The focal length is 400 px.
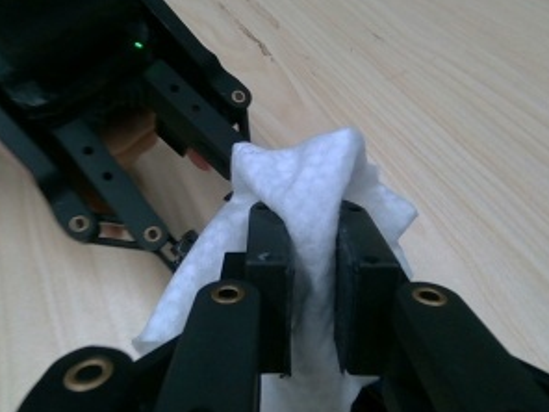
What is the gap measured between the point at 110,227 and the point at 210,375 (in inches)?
3.82

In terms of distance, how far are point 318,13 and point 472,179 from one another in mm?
192

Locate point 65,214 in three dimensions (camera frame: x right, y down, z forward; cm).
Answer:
(-6.6, 0.3, 12.5)

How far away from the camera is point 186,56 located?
0.146m

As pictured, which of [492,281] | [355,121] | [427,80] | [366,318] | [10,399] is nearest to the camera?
[366,318]

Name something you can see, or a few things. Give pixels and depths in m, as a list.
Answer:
- crumpled white wipe (308, 186): 0.087 m

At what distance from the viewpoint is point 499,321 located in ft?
0.582

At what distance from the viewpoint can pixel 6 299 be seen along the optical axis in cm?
19.2

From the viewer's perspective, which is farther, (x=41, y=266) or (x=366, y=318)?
(x=41, y=266)

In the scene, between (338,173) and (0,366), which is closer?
(338,173)

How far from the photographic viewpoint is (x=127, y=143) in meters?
0.174

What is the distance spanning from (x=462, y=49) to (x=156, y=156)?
0.230 m

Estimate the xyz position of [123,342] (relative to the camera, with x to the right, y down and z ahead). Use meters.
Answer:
(-0.067, 0.061, 0.178)

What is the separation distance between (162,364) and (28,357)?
0.500 feet

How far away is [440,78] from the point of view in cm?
27.4

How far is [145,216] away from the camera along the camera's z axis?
0.129 meters

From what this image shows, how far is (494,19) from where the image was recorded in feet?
1.030

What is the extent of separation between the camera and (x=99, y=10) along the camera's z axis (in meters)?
0.119
